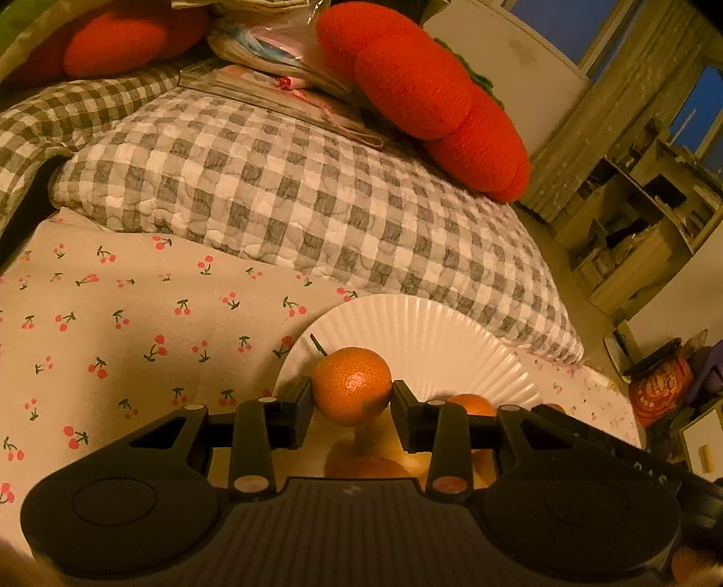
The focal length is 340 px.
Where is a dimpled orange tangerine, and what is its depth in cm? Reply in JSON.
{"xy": [352, 379], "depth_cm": 13.2}
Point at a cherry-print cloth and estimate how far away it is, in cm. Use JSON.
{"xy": [119, 328], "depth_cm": 17.2}
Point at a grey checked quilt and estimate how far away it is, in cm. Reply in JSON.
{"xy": [249, 182], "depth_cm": 22.5}
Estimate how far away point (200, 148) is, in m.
0.212
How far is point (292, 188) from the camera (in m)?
0.236
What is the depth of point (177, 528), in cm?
4.3
